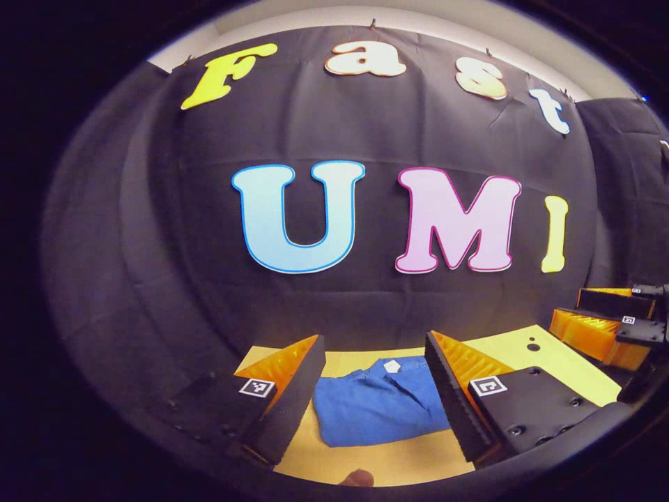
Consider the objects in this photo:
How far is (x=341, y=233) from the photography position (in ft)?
1.917

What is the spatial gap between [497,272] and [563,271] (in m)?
0.402

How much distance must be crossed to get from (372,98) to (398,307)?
27.98 inches

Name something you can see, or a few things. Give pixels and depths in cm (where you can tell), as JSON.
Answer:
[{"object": "light wooden desk", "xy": [555, 362]}, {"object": "small white neck label", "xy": [392, 365], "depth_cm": 56.2}]

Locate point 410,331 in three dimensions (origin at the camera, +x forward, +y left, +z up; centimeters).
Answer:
(64.7, -24.0, -29.8)

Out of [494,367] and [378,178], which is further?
[378,178]

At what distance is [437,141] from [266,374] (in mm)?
665

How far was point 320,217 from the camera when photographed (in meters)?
0.579

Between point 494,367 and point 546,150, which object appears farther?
point 546,150

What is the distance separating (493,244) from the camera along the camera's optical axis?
54.3cm

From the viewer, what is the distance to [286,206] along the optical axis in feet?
1.898

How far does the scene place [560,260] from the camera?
524 millimetres

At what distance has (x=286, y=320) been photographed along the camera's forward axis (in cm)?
66.4

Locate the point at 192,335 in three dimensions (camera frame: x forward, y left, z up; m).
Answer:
(0.667, 0.559, -0.344)

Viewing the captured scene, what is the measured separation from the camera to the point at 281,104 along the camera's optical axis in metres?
0.511

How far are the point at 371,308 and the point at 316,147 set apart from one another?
0.540m

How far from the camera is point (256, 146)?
54.5 centimetres
